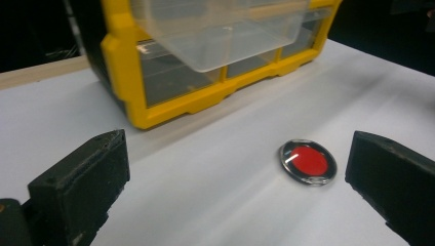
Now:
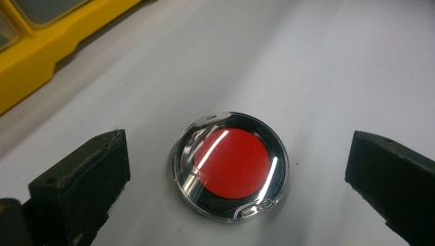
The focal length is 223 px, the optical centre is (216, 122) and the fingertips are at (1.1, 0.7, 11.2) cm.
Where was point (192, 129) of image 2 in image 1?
[290, 142]
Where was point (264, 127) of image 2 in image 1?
[327, 152]
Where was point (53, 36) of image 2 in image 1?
[231, 84]
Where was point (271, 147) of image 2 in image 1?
[328, 160]
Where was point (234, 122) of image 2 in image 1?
[312, 145]
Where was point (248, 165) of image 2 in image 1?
[316, 164]
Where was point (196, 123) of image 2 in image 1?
[292, 140]
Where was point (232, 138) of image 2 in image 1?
[310, 152]
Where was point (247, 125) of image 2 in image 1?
[319, 149]
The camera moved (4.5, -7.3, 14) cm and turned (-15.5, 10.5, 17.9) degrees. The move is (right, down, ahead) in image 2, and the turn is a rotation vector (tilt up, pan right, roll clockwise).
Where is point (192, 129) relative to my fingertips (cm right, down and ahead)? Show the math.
Match in image 1: (290, 142)
Lens distortion: small
Without the rotation = (290, 142) rotated by (15.5, -10.5, -17.9) degrees = (242, 65)
Disparity in y = 65 - 129 = -64 px
Pixels from centre = 65 - 122 = -57 px
Depth = (focal length · move down - pixels from centre · move ahead) / disparity = (223 · (-7.3) - (-57) · 14) / (-64) = (-1627.9 - (-798)) / (-64) = -829.9 / (-64) = 13.0 cm
Right of the camera = (x - centre x) · depth / focal length = (192 - 216) · 13.0 / 223 = -1.4 cm
Down from the camera = (y - centre y) · depth / focal length = (129 - 122) · 13.0 / 223 = 0.4 cm
Offset = (right, down, depth) - fingertips = (-1.4, 0.4, 13.0) - (1.1, 0.7, 11.2) = (-2.5, -0.3, 1.8) cm
If I closed now, would that point be between the fingertips? no
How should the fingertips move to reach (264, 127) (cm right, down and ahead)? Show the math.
Match in image 1: (327, 152)
Lens distortion: small
Without the rotation = (327, 152) rotated by (15.5, -10.5, -17.9) degrees = (276, 64)
Disparity in y = 64 - 127 = -63 px
Pixels from centre = 64 - 122 = -58 px
Depth = (focal length · move down - pixels from centre · move ahead) / disparity = (223 · (-7.3) - (-58) · 14) / (-63) = (-1627.9 - (-812)) / (-63) = -815.9 / (-63) = 13.0 cm
Right of the camera = (x - centre x) · depth / focal length = (264 - 216) · 13.0 / 223 = 2.8 cm
Down from the camera = (y - centre y) · depth / focal length = (127 - 122) · 13.0 / 223 = 0.3 cm
Offset = (right, down, depth) - fingertips = (2.8, 0.3, 13.0) - (1.1, 0.7, 11.2) = (1.7, -0.4, 1.8) cm
If I closed now, would that point be between the fingertips? no
